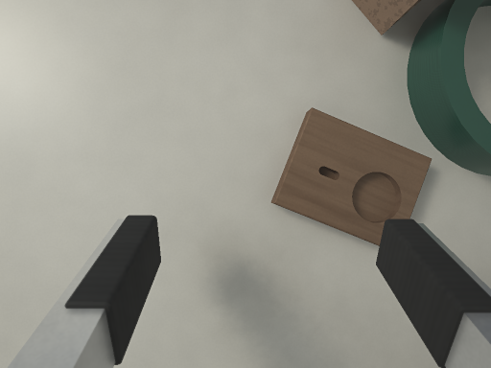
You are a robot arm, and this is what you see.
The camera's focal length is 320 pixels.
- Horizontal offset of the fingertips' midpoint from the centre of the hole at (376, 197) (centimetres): 5.5 centimetres
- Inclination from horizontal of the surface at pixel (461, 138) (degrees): 90 degrees
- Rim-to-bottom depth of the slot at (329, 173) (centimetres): 0.5 centimetres
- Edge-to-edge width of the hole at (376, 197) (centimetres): 2.3 centimetres
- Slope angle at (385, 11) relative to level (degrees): 90 degrees
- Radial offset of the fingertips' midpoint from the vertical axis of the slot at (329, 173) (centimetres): 4.0 centimetres
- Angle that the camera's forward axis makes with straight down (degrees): 5 degrees
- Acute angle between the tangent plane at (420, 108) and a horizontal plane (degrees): 90 degrees
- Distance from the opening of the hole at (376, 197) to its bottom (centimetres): 0.5 centimetres
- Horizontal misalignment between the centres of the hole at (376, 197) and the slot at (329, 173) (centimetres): 2.4 centimetres
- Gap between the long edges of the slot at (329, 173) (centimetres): 0.4 centimetres
